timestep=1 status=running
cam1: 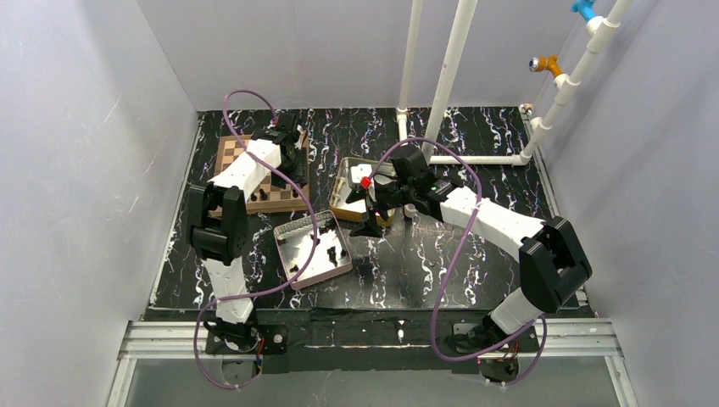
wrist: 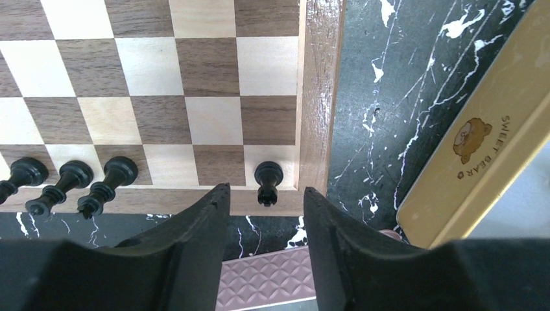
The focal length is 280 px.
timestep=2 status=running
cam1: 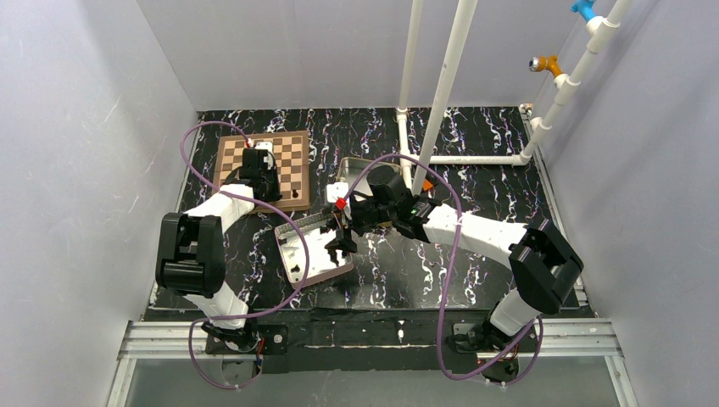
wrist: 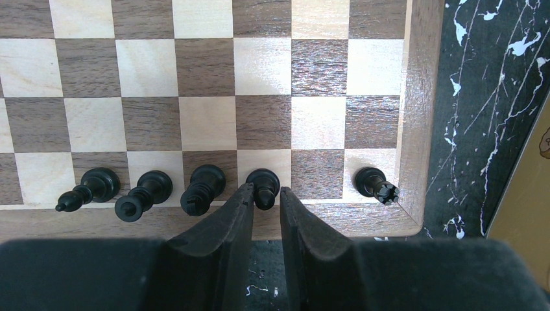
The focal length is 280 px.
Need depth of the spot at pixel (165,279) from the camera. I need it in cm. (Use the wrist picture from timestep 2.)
Roughly 3.7 centimetres.

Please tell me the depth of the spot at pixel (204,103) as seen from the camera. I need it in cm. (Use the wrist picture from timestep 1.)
Estimated at 15.5 centimetres.

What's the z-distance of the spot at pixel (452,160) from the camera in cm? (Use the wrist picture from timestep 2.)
Approximately 19.1 centimetres.

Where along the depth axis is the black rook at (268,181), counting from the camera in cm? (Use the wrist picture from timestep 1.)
Roughly 16.5 centimetres from the viewpoint.

